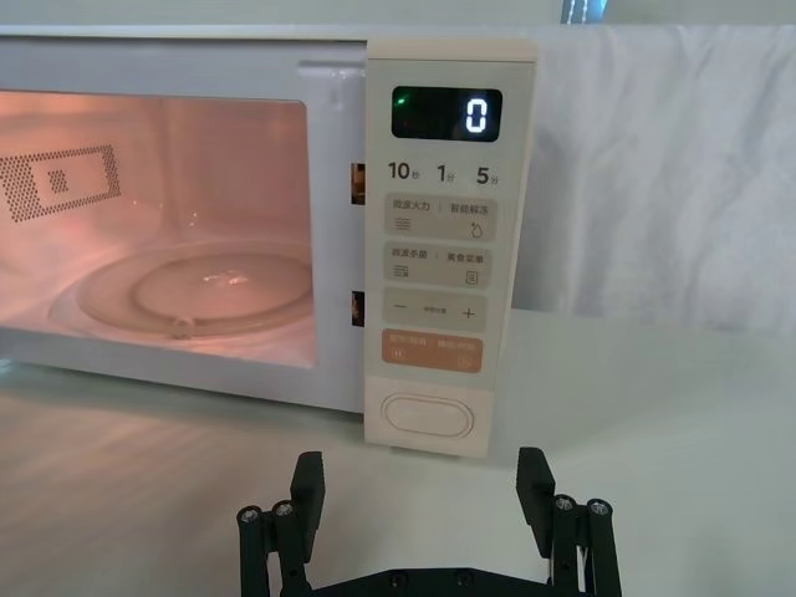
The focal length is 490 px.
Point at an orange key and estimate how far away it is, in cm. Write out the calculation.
Position in the image: (432, 351)
Edge pixels: (382, 345), (482, 356)
Span in the image = √((482 − 382)² + (356 − 345)²) = 101 px
True span ≈ 5.9 cm
Depth = focal length × true span / span in the image = 490 × 5.9 / 101 = 28.6 cm
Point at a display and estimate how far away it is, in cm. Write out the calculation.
Position in the image: (448, 115)
Edge pixels: (392, 112), (501, 116)
Span in the image = √((501 − 392)² + (116 − 112)²) = 109 px
True span ≈ 5.2 cm
Depth = focal length × true span / span in the image = 490 × 5.2 / 109 = 23.4 cm
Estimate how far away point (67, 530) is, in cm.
26.8
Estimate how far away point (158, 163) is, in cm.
56.9
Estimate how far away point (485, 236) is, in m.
0.255
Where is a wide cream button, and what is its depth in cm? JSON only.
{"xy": [427, 416], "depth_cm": 30.4}
